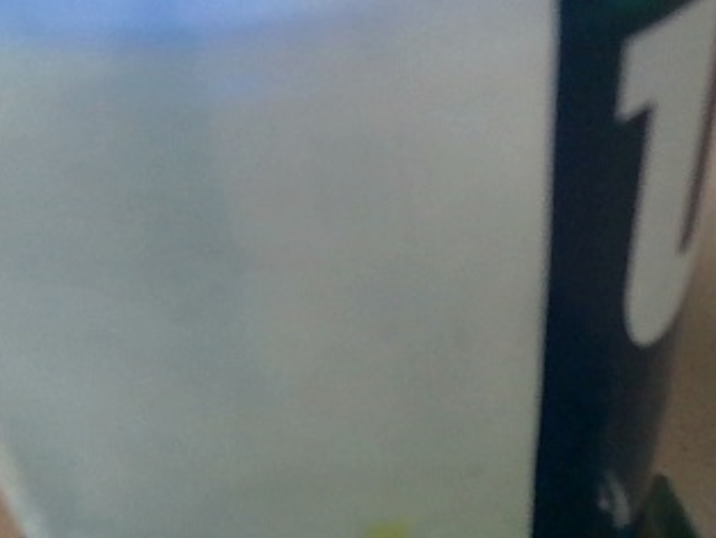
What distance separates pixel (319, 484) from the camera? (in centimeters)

8.6cm.

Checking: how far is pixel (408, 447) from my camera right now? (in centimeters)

8.6cm.

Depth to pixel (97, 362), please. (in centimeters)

7.9cm.

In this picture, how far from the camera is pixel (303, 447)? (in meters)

0.083m.

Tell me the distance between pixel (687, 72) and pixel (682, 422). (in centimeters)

13.1cm.

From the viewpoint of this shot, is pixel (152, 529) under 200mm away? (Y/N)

Y.

